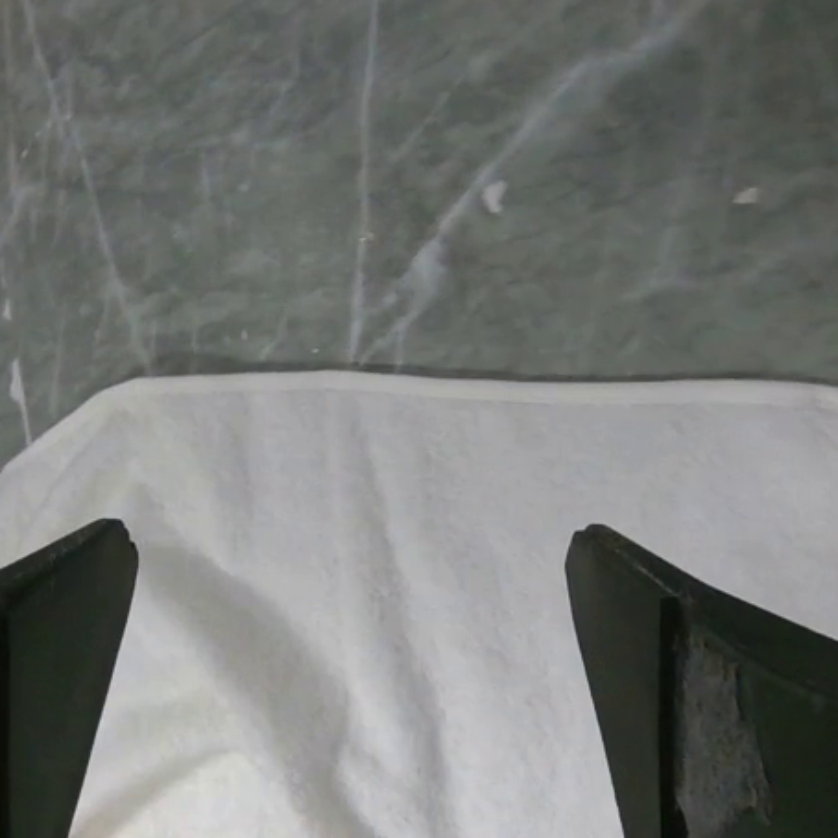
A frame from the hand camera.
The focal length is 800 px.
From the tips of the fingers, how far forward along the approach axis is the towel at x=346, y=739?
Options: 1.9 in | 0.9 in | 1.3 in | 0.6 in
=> 1.3 in
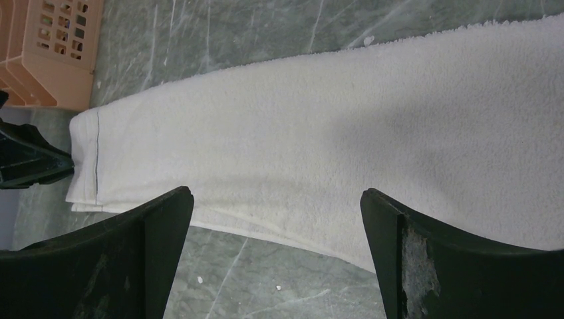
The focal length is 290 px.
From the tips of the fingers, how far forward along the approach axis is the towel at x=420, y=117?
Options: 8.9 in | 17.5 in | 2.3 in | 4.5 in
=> 2.3 in
